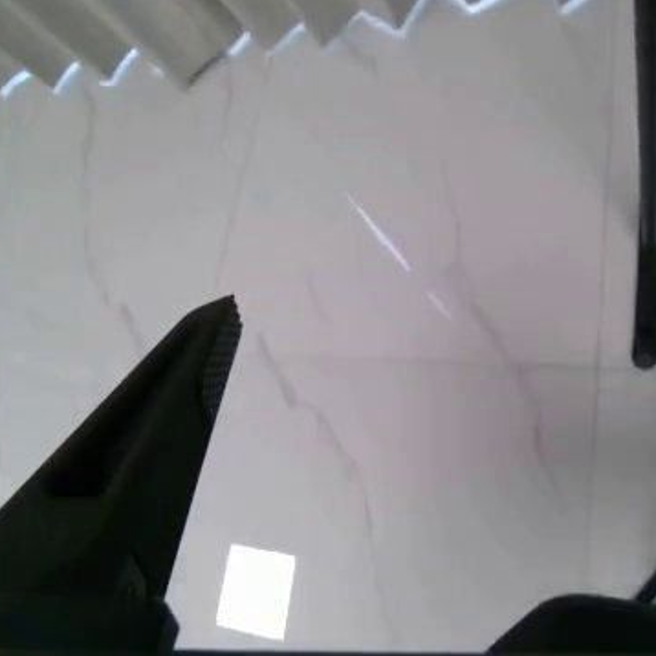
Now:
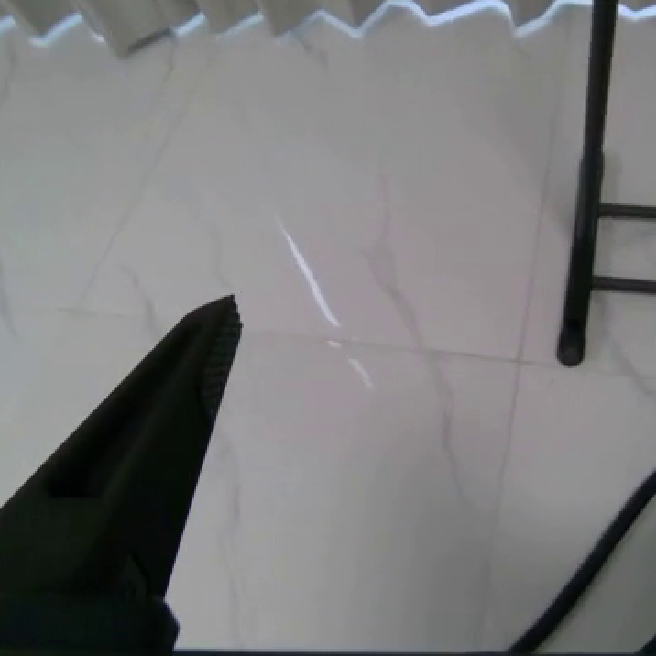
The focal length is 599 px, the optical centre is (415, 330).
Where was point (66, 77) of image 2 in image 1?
[139, 115]
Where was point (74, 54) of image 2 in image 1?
[141, 89]
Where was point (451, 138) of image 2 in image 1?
[509, 140]
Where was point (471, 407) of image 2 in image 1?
[556, 415]
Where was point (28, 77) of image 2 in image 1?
[105, 120]
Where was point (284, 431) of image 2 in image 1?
[395, 447]
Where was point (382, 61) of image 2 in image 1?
[430, 60]
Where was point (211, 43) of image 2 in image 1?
[263, 60]
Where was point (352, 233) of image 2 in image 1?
[427, 252]
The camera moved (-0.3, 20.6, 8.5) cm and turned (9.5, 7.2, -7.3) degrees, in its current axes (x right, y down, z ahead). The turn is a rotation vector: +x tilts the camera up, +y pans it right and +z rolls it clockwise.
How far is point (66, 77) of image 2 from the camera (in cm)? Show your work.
Same point in image 1: (139, 115)
Lens distortion: small
Corrected for the turn = (139, 115) rotated by (-9.5, -7.2, 7.3) degrees = (83, 174)
Parallax in y = 174 - 77 = 97 px
Pixels from centre = 174 - 330 = -156 px
Depth = (focal length * move down - pixels from centre * move ahead) / parallax = (599 * 20.6 - (-156) * 8.5) / 97 = (12339.4 - (-1326)) / 97 = 13665.4 / 97 = 140.9 cm
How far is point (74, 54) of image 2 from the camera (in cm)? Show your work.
Same point in image 1: (141, 89)
Lens distortion: small
Corrected for the turn = (141, 89) rotated by (-9.5, -7.2, 7.3) degrees = (91, 150)
Parallax in y = 150 - 54 = 96 px
Pixels from centre = 150 - 330 = -180 px
Depth = (focal length * move down - pixels from centre * move ahead) / parallax = (599 * 20.6 - (-180) * 8.5) / 96 = (12339.4 - (-1530)) / 96 = 13869.4 / 96 = 144.5 cm
